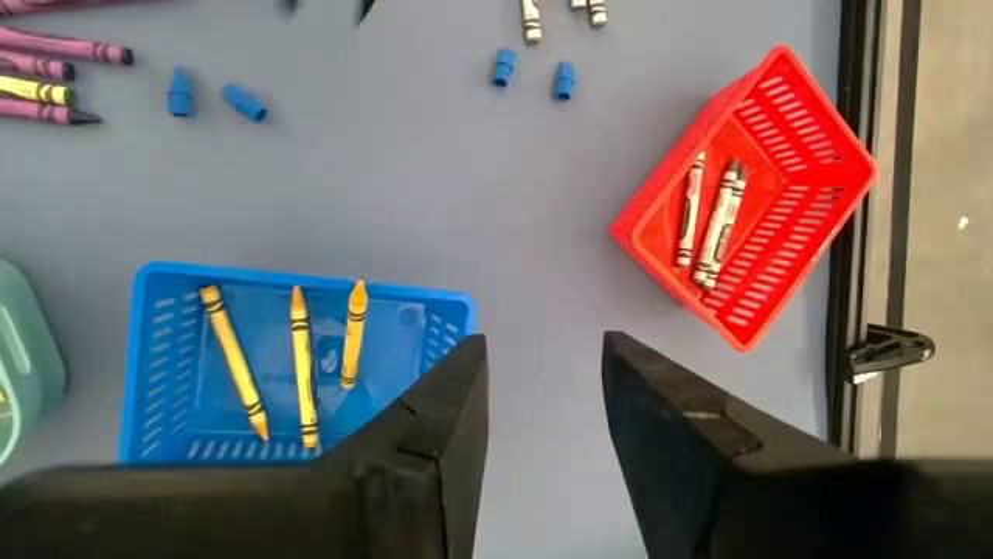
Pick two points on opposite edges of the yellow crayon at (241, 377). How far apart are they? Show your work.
Physical size ≈ 8.9 cm
Opposite edges: (207, 288), (266, 440)
Apparent size = √((266 - 207)² + (440 - 288)²) = 163 px
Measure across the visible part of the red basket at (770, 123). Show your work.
Physical size ≈ 15.3 cm
Opposite edges: (673, 296), (830, 101)
Apparent size = √((830 - 673)² + (296 - 101)²) = 250 px
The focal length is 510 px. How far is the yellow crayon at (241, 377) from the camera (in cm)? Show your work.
Distance = focal length · physical size / apparent size = 510 · 8.9 / 163 = 27.8 cm
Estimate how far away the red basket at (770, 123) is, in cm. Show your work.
Distance = focal length · physical size / apparent size = 510 · 15.3 / 250 = 31.2 cm
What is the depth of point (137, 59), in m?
0.251
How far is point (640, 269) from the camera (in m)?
0.343
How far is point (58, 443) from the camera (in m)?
0.258
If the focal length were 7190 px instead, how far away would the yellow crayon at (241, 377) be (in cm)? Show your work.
Distance = focal length · physical size / apparent size = 7190 · 8.9 / 163 = 392.6 cm
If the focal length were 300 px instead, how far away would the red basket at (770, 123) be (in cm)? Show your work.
Distance = focal length · physical size / apparent size = 300 · 15.3 / 250 = 18.4 cm
